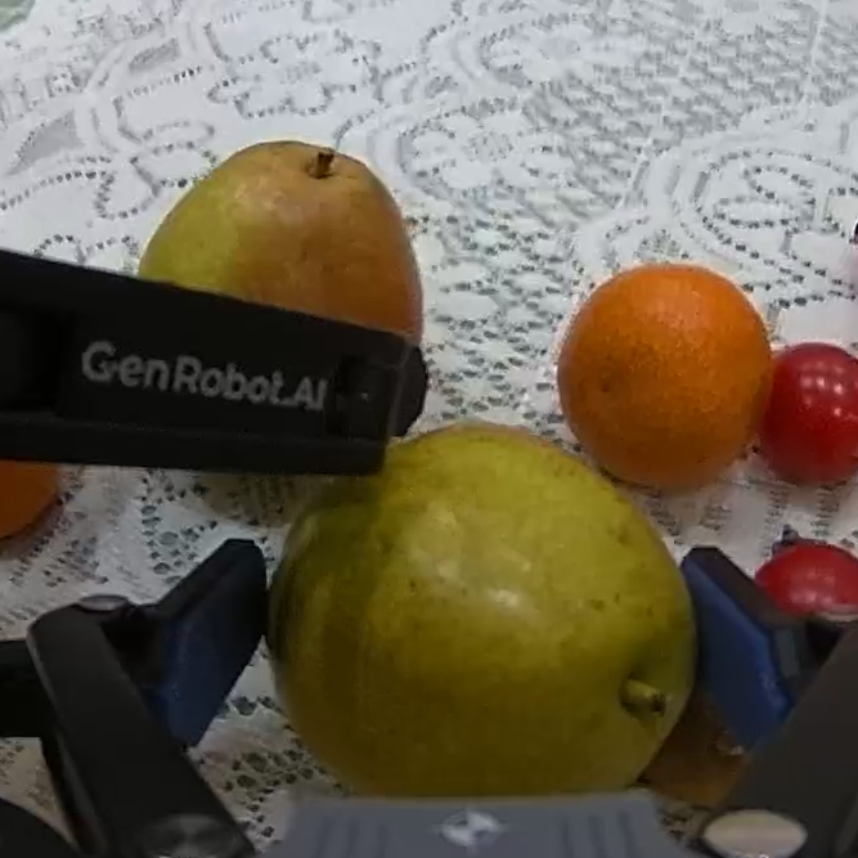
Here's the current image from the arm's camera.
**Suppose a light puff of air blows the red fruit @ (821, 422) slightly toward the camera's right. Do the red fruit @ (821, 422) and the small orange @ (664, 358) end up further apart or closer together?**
further apart

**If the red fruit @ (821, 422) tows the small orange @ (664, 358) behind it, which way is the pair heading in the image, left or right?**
right

